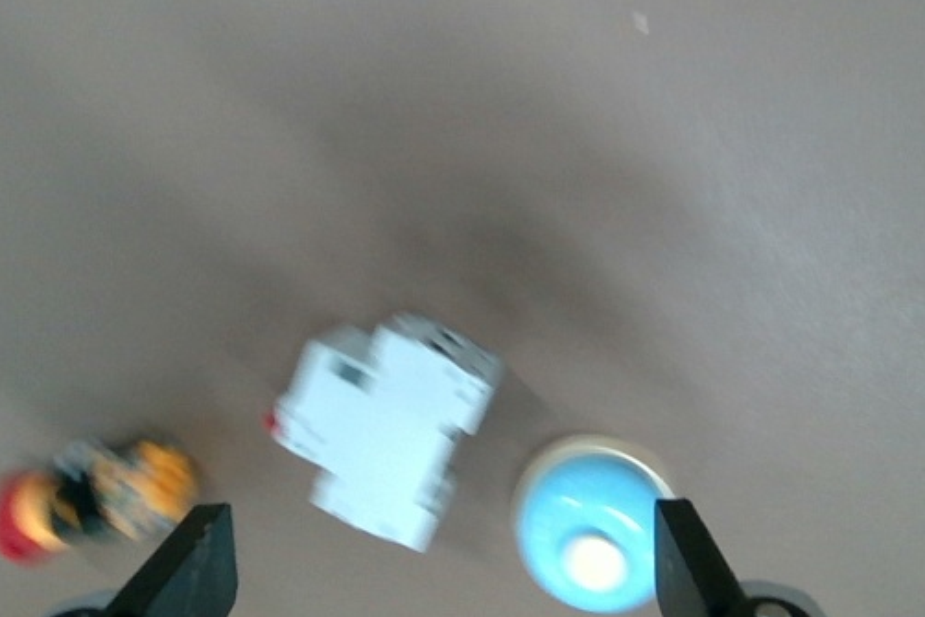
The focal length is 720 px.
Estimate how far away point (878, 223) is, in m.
0.26
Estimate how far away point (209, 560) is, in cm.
13.5
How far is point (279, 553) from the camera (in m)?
0.32
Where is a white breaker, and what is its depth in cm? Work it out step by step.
Position in the image: (378, 407)
Endpoints: (334, 515), (424, 317)
Apparent size = sqrt((424 - 334)^2 + (515 - 317)^2) = 217 px
True size ≈ 8.3 cm
Distance from the camera = focal length * true size / apparent size = 720 * 8.3 / 217 = 27.5 cm
